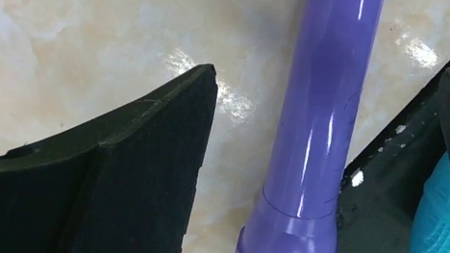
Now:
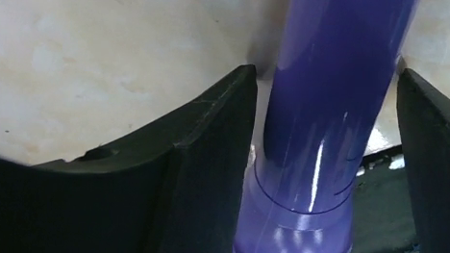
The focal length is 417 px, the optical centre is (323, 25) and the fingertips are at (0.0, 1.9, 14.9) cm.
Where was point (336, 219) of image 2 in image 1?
[324, 230]
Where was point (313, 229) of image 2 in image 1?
[303, 236]
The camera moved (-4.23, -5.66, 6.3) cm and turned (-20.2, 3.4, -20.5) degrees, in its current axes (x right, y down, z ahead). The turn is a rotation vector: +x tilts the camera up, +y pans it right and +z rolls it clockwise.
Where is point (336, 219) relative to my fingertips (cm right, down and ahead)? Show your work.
Same point in image 1: (324, 230)
Lens distortion: small
Corrected for the turn = (324, 230) rotated by (20.2, -3.4, 20.5) degrees = (260, 57)
Parallax in y = 57 - 219 = -162 px
Pixels from centre = 57 - 25 = 32 px
Depth = (focal length × move down - pixels from centre × move ahead) / parallax = (417 × (-5.66) - 32 × 6.3) / (-162) = (-2360.22 - 201.6) / (-162) = -2561.82 / (-162) = 15.8 cm
Right of the camera = (x - centre x) × depth / focal length = (336 - 323) × 15.8 / 417 = 0.5 cm
Down from the camera = (y - centre y) × depth / focal length = (219 - 25) × 15.8 / 417 = 7.4 cm
From the fingertips = (right, down, depth) - fingertips = (0.5, 7.4, 15.8) - (0.0, 1.9, 14.9) = (0.5, 5.5, 0.9) cm
Would closing now pinch that exact spot? no
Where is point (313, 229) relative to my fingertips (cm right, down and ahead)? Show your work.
Same point in image 1: (303, 236)
Lens distortion: small
Corrected for the turn = (303, 236) rotated by (20.2, -3.4, 20.5) degrees = (240, 55)
Parallax in y = 55 - 229 = -174 px
Pixels from centre = 55 - 25 = 30 px
Depth = (focal length × move down - pixels from centre × move ahead) / parallax = (417 × (-5.66) - 30 × 6.3) / (-174) = (-2360.22 - 189) / (-174) = -2549.22 / (-174) = 14.7 cm
Right of the camera = (x - centre x) × depth / focal length = (313 - 323) × 14.7 / 417 = -0.4 cm
Down from the camera = (y - centre y) × depth / focal length = (229 - 25) × 14.7 / 417 = 7.2 cm
From the fingertips = (right, down, depth) - fingertips = (-0.4, 7.2, 14.7) - (0.0, 1.9, 14.9) = (-0.4, 5.3, -0.2) cm
Would closing now pinch that exact spot? no
